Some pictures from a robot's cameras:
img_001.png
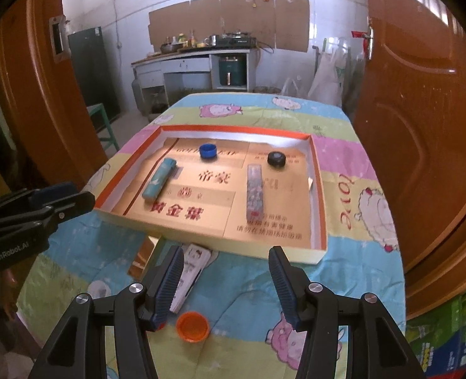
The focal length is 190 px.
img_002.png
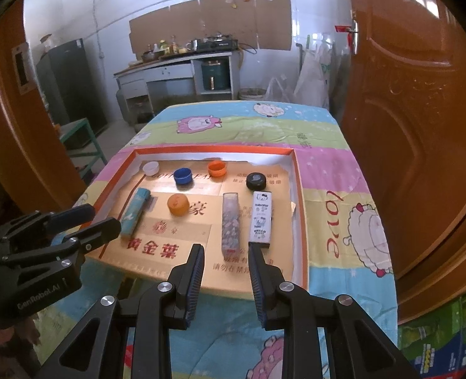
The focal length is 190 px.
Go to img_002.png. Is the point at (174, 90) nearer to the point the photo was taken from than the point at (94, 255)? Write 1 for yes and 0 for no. 0
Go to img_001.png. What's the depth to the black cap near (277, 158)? about 29.8 cm
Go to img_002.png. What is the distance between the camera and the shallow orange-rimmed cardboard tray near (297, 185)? about 25.5 cm
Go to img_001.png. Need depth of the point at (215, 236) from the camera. about 18.5 cm
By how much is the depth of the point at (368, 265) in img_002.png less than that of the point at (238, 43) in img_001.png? 105.3 cm
